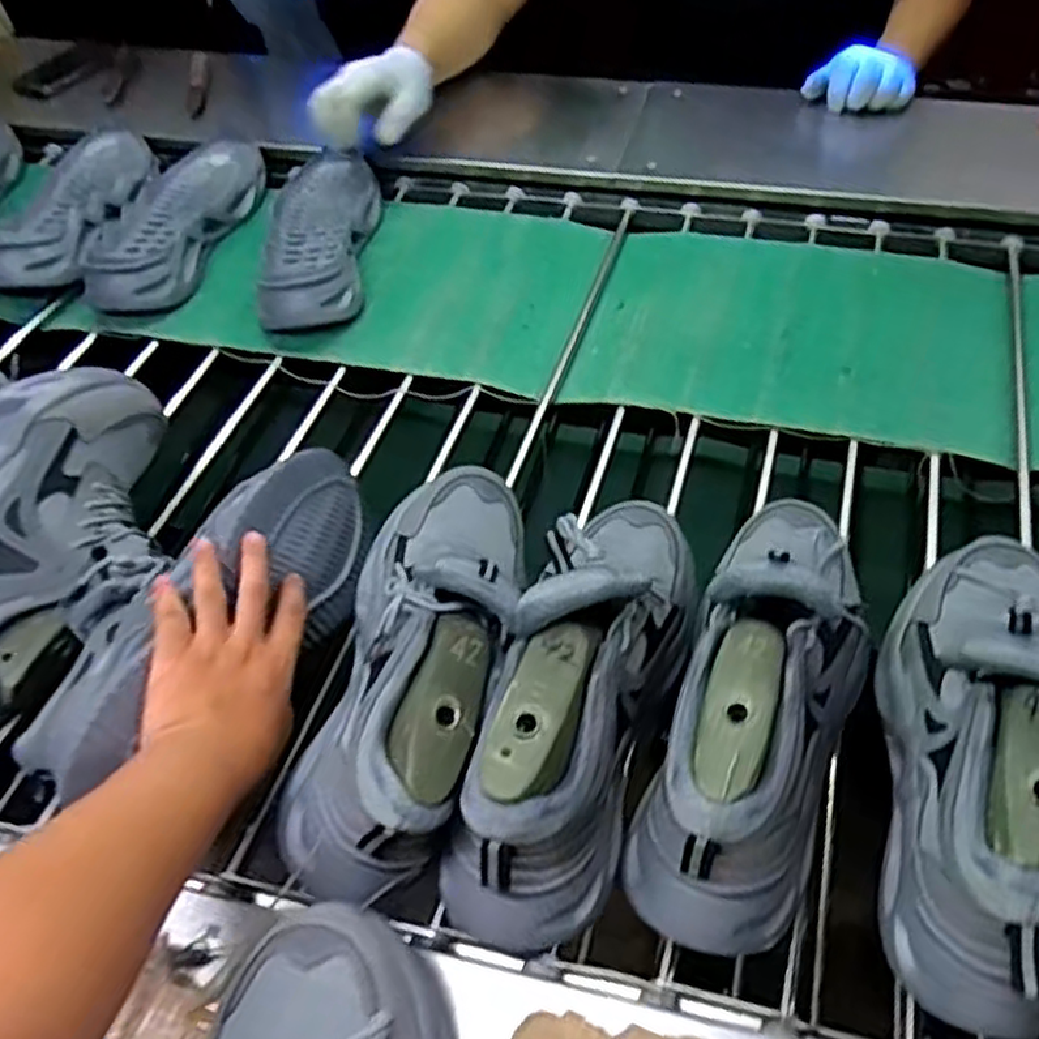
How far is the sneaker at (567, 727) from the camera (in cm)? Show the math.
Edge pixels: (641, 499), (504, 953)
True span parallel to the image plane ≈ 28.7 cm
Span in the image = √((641 - 504)² + (953 - 499)²) = 474 px
Focal length ≈ 880 px
Depth = focal length · true span / span in the image = 880 · 28.7 / 474 = 53.3 cm
